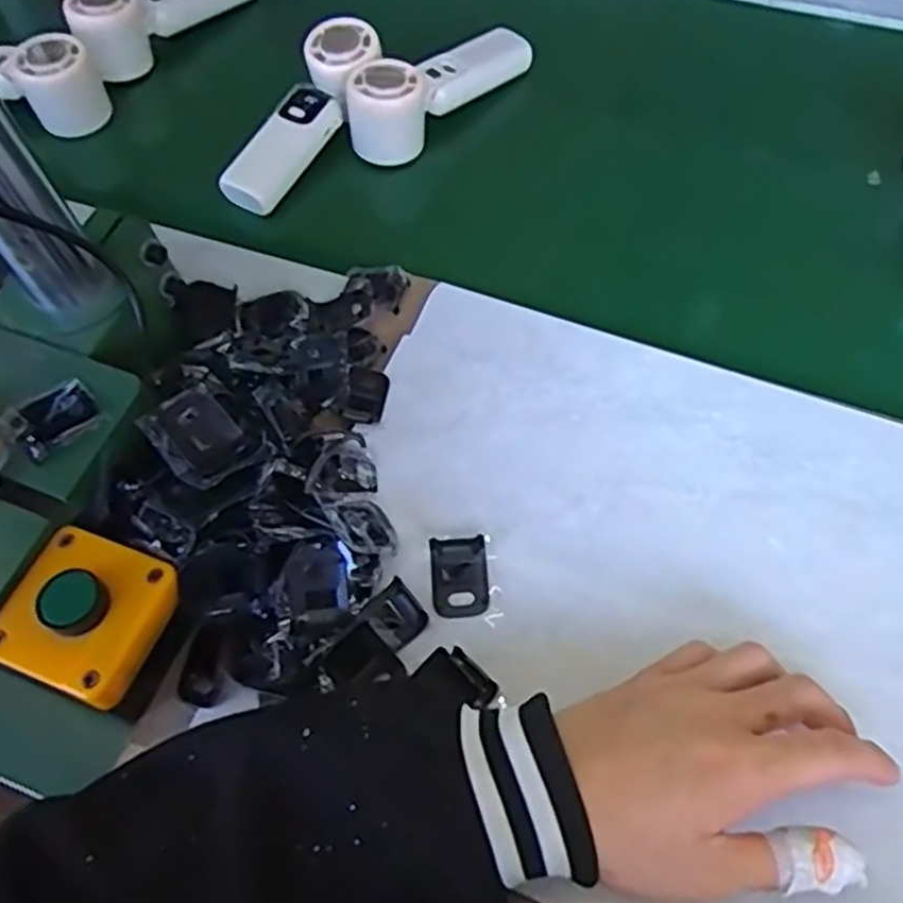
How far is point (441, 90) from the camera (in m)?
0.571
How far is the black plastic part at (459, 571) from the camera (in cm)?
41.0
